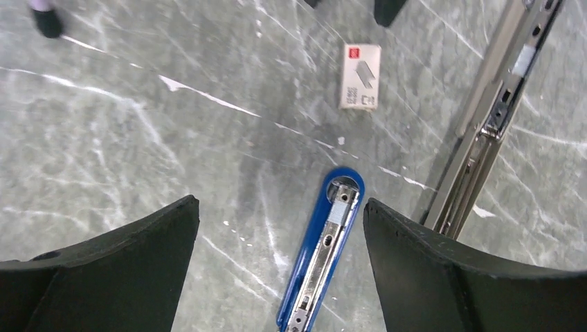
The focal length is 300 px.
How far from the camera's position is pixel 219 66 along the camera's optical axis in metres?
0.27

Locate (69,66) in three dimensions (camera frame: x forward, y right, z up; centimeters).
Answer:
(27.8, -21.0, 9.6)

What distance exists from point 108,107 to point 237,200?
0.15 m

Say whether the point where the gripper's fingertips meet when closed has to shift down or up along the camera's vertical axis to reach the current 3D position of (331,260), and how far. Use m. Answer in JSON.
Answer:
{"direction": "down", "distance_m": 0.057}

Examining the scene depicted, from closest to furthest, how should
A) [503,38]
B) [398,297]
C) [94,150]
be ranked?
[398,297] < [503,38] < [94,150]

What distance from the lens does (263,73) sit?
0.890 ft

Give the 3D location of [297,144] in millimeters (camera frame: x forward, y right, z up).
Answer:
(270, 4, 21)

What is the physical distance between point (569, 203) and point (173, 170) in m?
0.36

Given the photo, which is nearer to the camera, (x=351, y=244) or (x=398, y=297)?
(x=398, y=297)

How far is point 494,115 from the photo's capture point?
23.8 cm

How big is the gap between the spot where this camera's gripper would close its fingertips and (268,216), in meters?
0.13

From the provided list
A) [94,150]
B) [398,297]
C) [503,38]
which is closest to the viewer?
[398,297]

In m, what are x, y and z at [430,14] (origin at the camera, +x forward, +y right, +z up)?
(0.265, 0.123, 0.138)

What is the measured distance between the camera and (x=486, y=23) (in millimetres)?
263

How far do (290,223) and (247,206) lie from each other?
4.2 cm

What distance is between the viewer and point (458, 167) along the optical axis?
0.24 m

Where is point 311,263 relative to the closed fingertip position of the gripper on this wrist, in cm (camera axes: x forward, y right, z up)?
(9.6, 2.2, -6.1)

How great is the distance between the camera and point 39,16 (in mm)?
254

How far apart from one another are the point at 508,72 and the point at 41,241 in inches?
17.28

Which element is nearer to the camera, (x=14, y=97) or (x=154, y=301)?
(x=154, y=301)

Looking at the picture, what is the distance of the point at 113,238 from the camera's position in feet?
0.30

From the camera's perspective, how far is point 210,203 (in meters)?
0.27

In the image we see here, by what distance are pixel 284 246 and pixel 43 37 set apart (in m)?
0.30

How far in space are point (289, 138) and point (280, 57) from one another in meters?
0.07

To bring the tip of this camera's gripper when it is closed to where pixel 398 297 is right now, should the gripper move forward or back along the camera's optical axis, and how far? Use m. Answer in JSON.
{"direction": "back", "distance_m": 0.049}

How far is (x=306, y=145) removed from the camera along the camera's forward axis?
0.886 feet

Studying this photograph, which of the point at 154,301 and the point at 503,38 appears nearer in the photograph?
the point at 154,301
